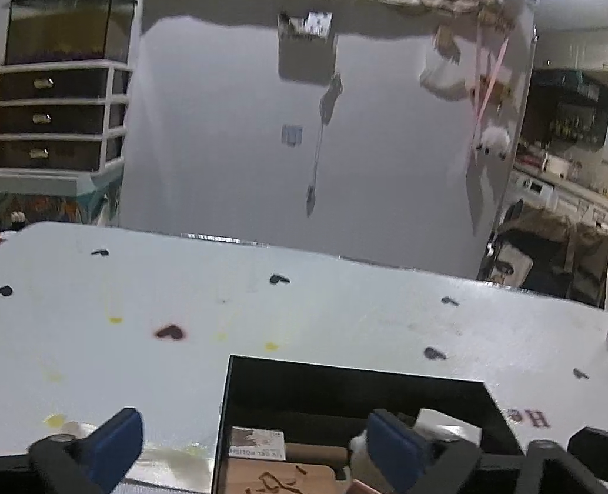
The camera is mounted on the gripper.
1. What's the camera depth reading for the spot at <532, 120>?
Close to 3.2m.
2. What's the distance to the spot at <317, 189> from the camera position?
1.3m from the camera.
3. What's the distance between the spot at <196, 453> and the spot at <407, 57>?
About 1.2m.
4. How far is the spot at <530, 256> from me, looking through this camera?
It's 1.3m away.
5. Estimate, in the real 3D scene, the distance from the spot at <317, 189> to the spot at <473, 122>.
Close to 0.5m.
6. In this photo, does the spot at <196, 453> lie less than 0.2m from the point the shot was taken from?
no
